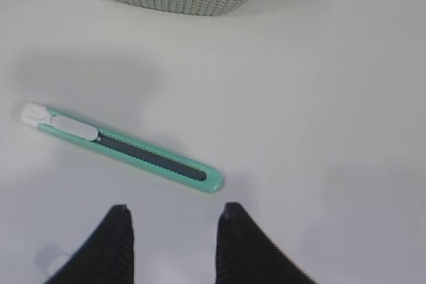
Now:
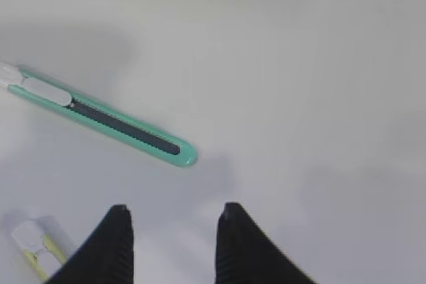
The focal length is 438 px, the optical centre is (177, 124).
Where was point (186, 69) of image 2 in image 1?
[207, 95]
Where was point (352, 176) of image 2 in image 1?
[384, 191]
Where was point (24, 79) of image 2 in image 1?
[52, 117]
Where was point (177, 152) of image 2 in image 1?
[204, 178]
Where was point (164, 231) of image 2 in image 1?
[196, 258]
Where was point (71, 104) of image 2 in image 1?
[97, 138]
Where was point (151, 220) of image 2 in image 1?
[183, 248]
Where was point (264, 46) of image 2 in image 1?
[283, 66]
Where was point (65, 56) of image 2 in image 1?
[90, 92]
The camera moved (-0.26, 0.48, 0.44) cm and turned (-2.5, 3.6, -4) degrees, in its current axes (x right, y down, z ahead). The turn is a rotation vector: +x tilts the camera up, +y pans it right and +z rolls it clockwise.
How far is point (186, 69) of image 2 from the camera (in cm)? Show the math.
Same point in image 1: (207, 95)
Lens distortion: small
Without the rotation = (207, 95) rotated by (2.5, -3.6, 4) degrees = (182, 77)
Disparity in y = 77 - 69 = 8 px, too small to triangulate
Depth ≈ 28.6 cm
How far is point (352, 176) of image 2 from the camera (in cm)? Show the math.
Same point in image 1: (384, 191)
Lens distortion: small
Without the rotation = (384, 191) rotated by (2.5, -3.6, 4) degrees = (346, 183)
Disparity in y = 183 - 176 = 7 px, too small to triangulate
Depth ≈ 27.9 cm
